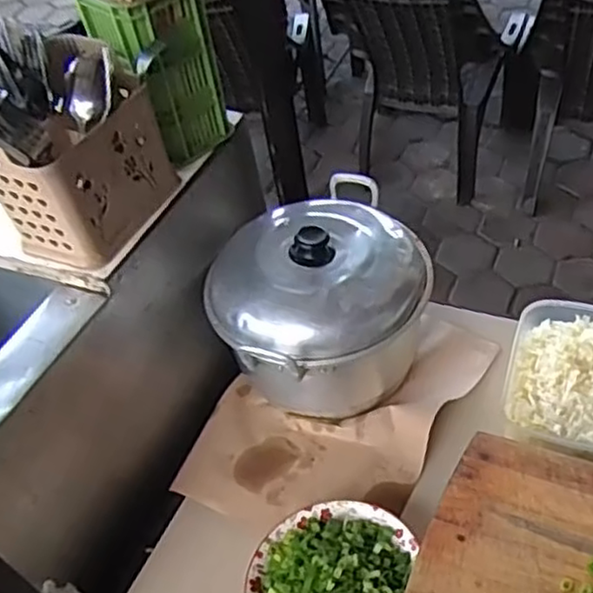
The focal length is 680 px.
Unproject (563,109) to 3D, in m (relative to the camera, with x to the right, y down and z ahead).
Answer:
(0.919, -0.632, 2.353)

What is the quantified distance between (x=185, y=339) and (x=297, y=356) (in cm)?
18.4

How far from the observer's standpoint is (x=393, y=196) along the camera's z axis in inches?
104.98

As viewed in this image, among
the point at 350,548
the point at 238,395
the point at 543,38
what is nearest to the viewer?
the point at 350,548

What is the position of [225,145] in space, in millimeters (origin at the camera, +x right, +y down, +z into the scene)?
(-78, -170, 841)

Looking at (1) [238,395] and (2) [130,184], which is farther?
(1) [238,395]

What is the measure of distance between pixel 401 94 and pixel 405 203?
14.94 inches

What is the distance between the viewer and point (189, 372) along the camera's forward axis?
0.85 metres

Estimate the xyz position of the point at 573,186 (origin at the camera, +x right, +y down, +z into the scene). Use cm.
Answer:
(105.7, -41.5, 257.6)

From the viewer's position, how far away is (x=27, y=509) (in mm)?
634

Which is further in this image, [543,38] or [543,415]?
[543,38]

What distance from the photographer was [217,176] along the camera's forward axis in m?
0.83

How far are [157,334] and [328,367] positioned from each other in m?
0.20

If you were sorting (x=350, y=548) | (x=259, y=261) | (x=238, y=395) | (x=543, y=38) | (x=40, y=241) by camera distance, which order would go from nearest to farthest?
(x=350, y=548), (x=40, y=241), (x=259, y=261), (x=238, y=395), (x=543, y=38)

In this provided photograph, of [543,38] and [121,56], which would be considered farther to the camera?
[543,38]

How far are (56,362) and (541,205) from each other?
2231 millimetres

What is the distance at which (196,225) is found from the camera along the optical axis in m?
0.81

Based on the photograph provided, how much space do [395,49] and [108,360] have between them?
1949 millimetres

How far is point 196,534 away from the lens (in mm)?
739

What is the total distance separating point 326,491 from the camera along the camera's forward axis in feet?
2.49

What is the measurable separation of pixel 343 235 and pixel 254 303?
0.14 m

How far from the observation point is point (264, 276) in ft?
2.47

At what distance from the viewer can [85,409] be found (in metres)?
0.70
